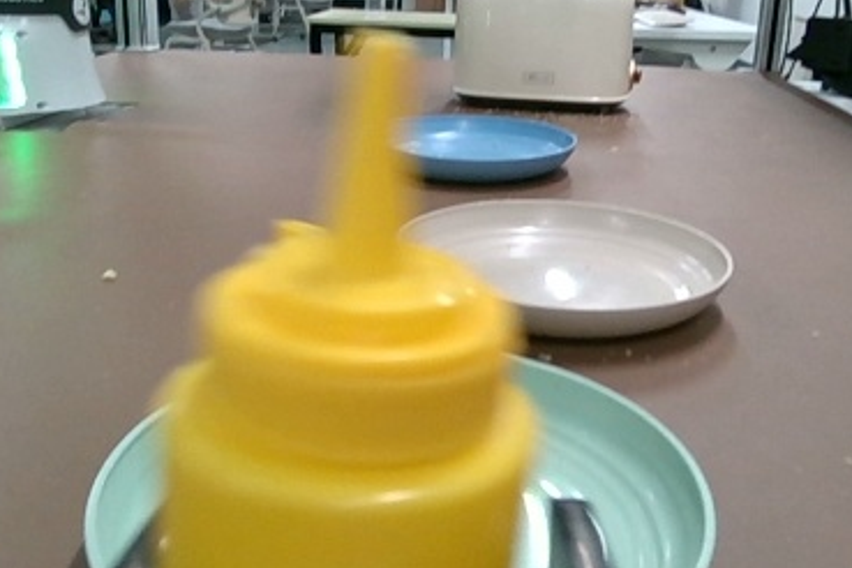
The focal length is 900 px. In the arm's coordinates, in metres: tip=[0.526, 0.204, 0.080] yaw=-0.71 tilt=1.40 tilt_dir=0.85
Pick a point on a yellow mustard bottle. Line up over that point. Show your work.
Yellow mustard bottle: pixel (347, 465)
Spot straight below the gripper: below the picture
Error right in the picture ≈ -0.002 m
Error up in the picture ≈ -0.052 m, after correcting for the viewing angle (in raw pixels, the point is above the landing spot)
Picture right, in the arm's axes = (cos(yaw), sin(yaw)) = (cos(-0.71), sin(-0.71)) = (0.758, -0.652)
Picture up, in the arm's axes = (-sin(yaw), cos(yaw)) = (0.652, 0.758)
Move = error right · picture right + error up · picture up = -0.002 · (0.758, -0.652) + (-0.052) · (0.652, 0.758) = (-0.035, -0.038) m
Goal = tip + move = (0.526, 0.204) + (-0.035, -0.038) = (0.491, 0.166) m
Length of the move = √((-0.035)² + (-0.038)²) = 0.052 m
Lined up before moving (within 0.02 m)? 0.052 ≥ 0.02, so no
